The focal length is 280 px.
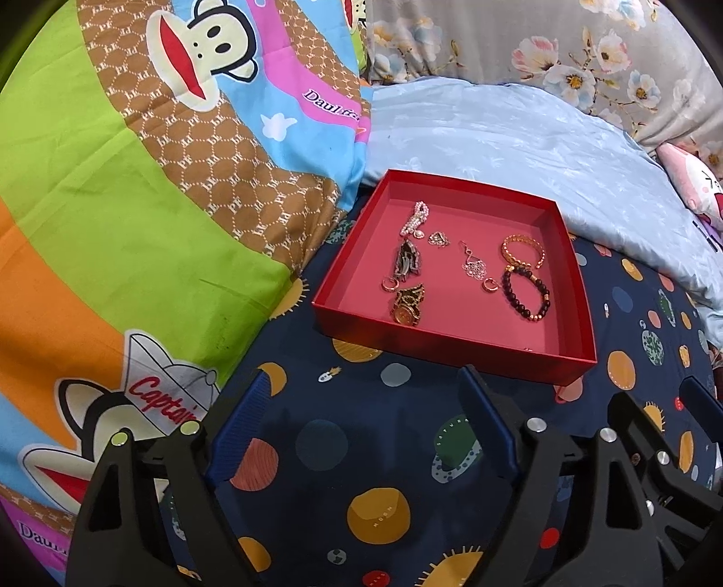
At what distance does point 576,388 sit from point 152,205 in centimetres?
41.8

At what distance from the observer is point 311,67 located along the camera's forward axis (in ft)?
1.35

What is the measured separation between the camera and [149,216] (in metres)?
0.18

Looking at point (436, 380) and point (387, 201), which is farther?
point (387, 201)

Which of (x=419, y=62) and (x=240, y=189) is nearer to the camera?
(x=240, y=189)

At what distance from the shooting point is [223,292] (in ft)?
0.72

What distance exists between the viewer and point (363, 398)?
0.21 meters

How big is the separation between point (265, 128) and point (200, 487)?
41.2 cm

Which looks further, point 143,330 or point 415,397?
point 415,397

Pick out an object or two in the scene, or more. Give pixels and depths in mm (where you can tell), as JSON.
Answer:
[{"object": "gold watch", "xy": [409, 307], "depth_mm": 242}, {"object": "dark bead bracelet", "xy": [527, 294]}, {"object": "gold bangle", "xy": [522, 251]}, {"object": "pearl strand", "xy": [416, 217]}, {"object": "bulky cartoon-monkey quilt", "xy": [136, 203], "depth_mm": 171}, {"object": "shallow red tray", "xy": [452, 339], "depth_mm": 190}]

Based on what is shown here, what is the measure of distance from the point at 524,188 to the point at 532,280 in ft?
0.53

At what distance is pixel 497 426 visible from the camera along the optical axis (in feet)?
0.22

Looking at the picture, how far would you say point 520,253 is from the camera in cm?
30.1

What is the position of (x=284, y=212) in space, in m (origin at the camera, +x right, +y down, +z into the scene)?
(-0.088, -0.092, 0.298)

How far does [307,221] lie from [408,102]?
0.54 m

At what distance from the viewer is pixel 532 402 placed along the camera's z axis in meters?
0.19

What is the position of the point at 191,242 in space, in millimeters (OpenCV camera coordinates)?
(-149, -45, 208)

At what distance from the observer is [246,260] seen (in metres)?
0.25
